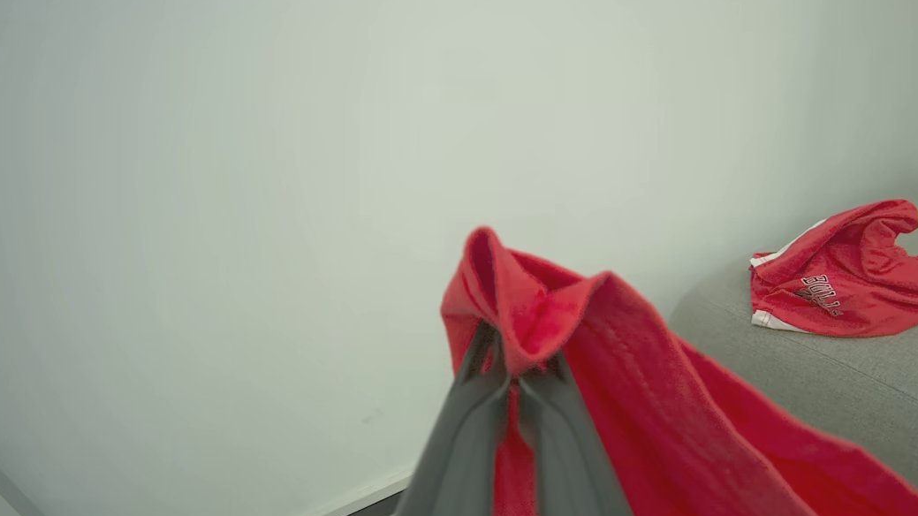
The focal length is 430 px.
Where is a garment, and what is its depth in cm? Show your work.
Location: (841, 287)
Edges: (832, 217), (871, 336)
Size in the image = sqrt((871 - 832)^2 + (336 - 217)^2) = 125 px
Physical size: about 13.0 cm
Depth = focal length * physical size / size in the image = 430 * 13.0 / 125 = 44.7 cm
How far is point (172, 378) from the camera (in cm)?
49.1
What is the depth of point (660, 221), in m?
0.723
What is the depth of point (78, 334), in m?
0.434
